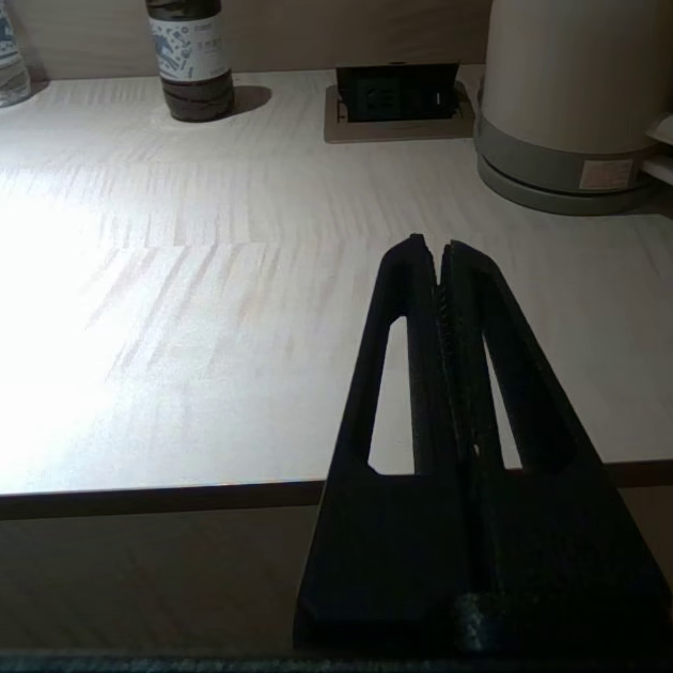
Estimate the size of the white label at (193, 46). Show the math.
Real span ≈ 5.7 cm
Opposite edges: (157, 52), (221, 42)
Apparent span = √((221 − 157)² + (52 − 42)²) = 65 px
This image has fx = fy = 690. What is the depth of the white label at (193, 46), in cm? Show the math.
Distance = focal length × real span / apparent span = 690 × 5.7 / 65 = 60.5 cm
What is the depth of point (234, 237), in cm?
48.7
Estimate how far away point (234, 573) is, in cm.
35.8
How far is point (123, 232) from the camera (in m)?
0.493
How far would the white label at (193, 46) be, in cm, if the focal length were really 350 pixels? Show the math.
Distance = focal length × real span / apparent span = 350 × 5.7 / 65 = 30.7 cm
